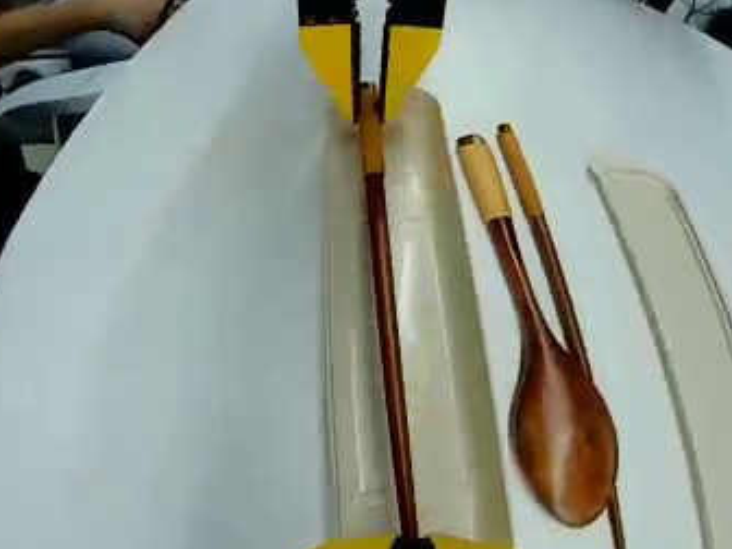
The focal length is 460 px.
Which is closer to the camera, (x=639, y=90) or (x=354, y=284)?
(x=354, y=284)

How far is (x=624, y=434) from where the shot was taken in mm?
150

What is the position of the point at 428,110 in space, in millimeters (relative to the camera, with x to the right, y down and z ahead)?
(29, -83, 218)

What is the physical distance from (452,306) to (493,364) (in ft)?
0.09

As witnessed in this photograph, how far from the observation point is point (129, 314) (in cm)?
16.5

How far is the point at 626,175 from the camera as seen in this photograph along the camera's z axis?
0.739 ft

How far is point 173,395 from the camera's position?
0.492 feet

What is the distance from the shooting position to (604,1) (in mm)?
375

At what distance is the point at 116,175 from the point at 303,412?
0.497ft

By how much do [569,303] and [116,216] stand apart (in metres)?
0.20

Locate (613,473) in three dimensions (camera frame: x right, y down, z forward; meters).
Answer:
(0.088, 0.070, 0.135)

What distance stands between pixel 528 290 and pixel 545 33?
24.7 centimetres

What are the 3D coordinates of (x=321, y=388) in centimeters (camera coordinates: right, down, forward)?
(-1.6, 3.9, 15.4)

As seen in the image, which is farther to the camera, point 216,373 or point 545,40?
point 545,40

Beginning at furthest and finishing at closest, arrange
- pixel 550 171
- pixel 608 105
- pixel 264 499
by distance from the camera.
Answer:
pixel 608 105 > pixel 550 171 > pixel 264 499

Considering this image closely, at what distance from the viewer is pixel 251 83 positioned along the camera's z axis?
24.1cm

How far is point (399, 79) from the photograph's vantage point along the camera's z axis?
173 millimetres

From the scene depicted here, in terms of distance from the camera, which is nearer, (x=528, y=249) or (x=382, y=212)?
(x=382, y=212)

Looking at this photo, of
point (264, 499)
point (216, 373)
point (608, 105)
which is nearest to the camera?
point (264, 499)

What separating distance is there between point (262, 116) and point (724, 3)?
2023 mm

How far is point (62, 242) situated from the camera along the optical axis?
0.18m

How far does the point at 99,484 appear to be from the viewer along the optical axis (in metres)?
0.13

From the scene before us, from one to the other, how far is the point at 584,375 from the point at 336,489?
9.9 cm
